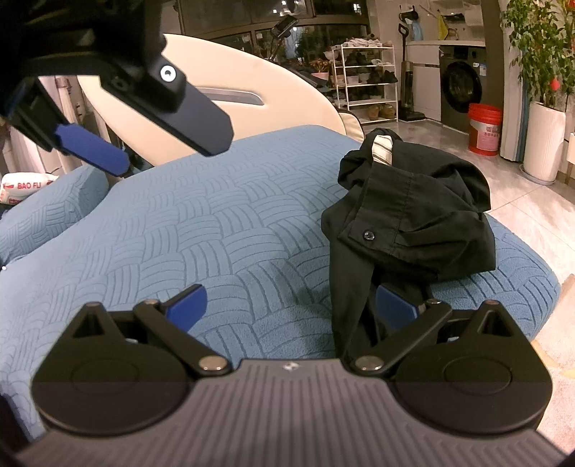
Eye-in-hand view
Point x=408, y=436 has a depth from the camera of 0.037 metres.
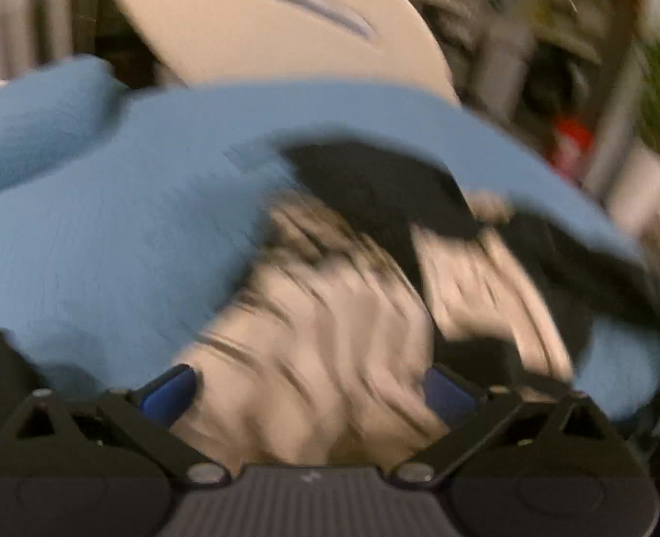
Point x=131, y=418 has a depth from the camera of 0.075 metres.
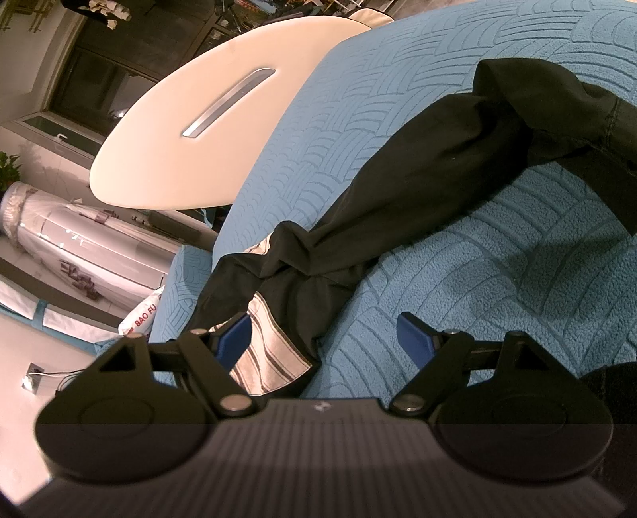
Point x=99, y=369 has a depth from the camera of 0.062 metres.
